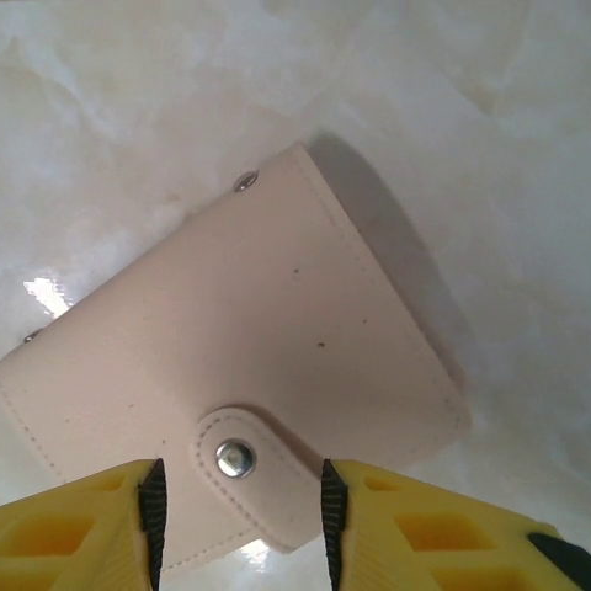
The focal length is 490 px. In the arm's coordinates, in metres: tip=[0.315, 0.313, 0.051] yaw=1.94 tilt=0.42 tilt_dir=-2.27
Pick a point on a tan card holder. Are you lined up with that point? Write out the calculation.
Tan card holder: pixel (259, 333)
Going straight down, the gripper lands at: (264, 439)
Gap right in the image ≈ -0.002 m
Gap up in the image ≈ 0.026 m
Image right, in the arm's axes = (cos(yaw), sin(yaw)) = (cos(1.94), sin(1.94)) = (-0.361, 0.933)
Image up, in the arm's axes = (-sin(yaw), cos(yaw)) = (-0.933, -0.361)
Move = gap right · image right + gap up · image up = -0.002 · (-0.361, 0.933) + 0.026 · (-0.933, -0.361) = (-0.024, -0.011) m
Target = tip + move = (0.315, 0.313) + (-0.024, -0.011) = (0.291, 0.302) m
Distance to move = √((-0.024)² + (-0.011)²) = 0.026 m
Lined up (within 0.02 m)? 0.026 ≥ 0.02, so no
